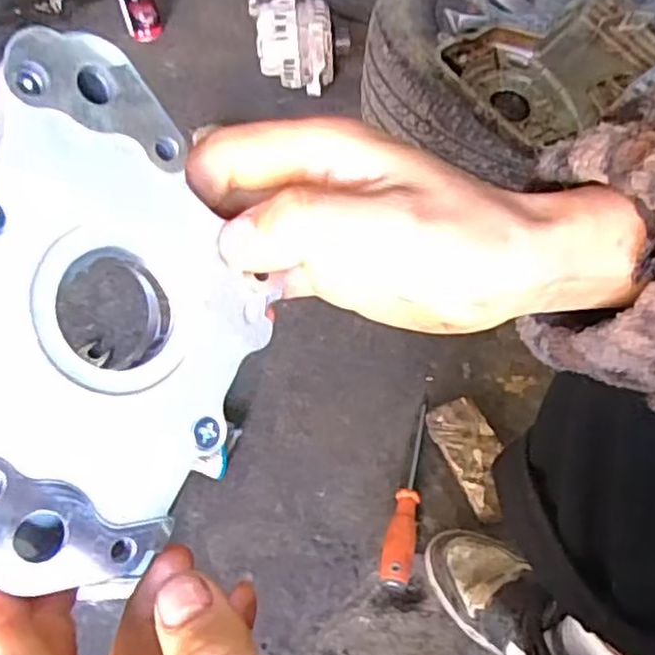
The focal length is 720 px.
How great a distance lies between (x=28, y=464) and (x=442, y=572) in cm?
61.1

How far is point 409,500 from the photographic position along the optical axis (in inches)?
31.53

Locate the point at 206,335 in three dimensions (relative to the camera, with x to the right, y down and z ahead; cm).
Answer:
(-4.0, 0.3, 24.0)

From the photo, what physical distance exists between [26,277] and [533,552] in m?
0.489

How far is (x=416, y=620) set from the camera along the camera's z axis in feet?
2.414

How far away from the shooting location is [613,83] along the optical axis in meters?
0.929

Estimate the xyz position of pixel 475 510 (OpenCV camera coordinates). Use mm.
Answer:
(169, 209, 801)

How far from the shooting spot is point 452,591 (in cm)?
71.6

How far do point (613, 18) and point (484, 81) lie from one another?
0.233 metres

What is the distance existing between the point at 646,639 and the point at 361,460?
0.402m

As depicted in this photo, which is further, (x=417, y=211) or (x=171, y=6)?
(x=171, y=6)

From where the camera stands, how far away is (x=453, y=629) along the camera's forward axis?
72.4 centimetres

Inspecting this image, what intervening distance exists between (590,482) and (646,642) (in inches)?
4.82

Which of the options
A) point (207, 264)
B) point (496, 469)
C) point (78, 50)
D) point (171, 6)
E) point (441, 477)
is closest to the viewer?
point (78, 50)

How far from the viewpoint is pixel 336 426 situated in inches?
34.36

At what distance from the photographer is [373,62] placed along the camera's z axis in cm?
109.5

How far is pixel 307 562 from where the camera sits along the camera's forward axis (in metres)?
0.768

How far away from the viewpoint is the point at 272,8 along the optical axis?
4.095ft

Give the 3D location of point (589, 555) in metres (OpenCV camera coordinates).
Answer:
(0.197, 0.172, 0.527)

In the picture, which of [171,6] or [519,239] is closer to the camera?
[519,239]

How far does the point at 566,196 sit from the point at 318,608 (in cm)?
59.7

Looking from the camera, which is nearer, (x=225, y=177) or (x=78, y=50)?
(x=78, y=50)

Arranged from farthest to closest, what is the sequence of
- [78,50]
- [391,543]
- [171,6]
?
[171,6], [391,543], [78,50]
